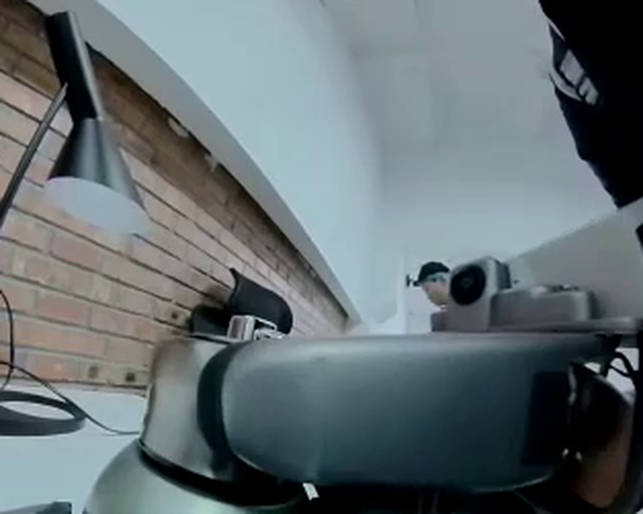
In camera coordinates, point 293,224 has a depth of 120.5 cm.
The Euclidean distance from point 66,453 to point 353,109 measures 224.9 cm.
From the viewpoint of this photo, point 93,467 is 17.7 cm away.
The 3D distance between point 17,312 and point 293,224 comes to 96.0 cm.
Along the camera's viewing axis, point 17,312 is 34.7 cm out.
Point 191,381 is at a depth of 7.2 cm.
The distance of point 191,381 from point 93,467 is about 24.3 cm.
